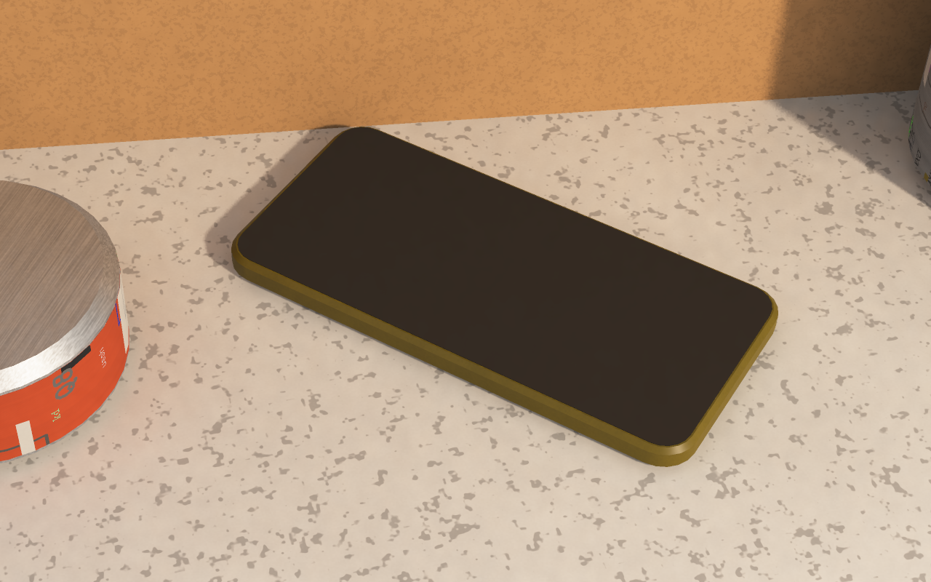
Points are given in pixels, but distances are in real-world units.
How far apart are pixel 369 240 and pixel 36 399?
117 millimetres

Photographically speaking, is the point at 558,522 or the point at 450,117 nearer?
the point at 558,522

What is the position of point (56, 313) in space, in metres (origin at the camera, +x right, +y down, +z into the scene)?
(-0.109, 0.006, 0.493)

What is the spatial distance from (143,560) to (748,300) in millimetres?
190

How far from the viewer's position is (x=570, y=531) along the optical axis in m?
0.491

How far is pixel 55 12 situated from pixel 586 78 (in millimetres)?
170

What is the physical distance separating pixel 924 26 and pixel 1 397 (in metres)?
0.320

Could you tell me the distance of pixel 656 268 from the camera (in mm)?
550

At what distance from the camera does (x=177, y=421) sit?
0.513m

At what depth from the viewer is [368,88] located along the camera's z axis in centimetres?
59.3

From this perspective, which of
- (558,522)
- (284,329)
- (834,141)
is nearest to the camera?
(558,522)

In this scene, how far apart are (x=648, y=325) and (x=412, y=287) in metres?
0.069

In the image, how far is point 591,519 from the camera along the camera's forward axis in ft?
1.620

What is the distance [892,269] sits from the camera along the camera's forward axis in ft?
1.851

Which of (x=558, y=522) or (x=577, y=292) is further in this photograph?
(x=577, y=292)

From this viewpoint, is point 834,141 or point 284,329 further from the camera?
point 834,141

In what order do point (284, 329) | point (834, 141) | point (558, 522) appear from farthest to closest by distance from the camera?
1. point (834, 141)
2. point (284, 329)
3. point (558, 522)

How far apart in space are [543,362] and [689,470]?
5.1cm

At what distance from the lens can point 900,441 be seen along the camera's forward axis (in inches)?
20.33

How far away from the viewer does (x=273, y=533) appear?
48.7 cm

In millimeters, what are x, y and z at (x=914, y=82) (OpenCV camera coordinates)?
(151, -70, 623)

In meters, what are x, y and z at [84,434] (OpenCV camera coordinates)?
(-0.105, 0.039, 0.509)

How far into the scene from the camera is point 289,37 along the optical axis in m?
0.574
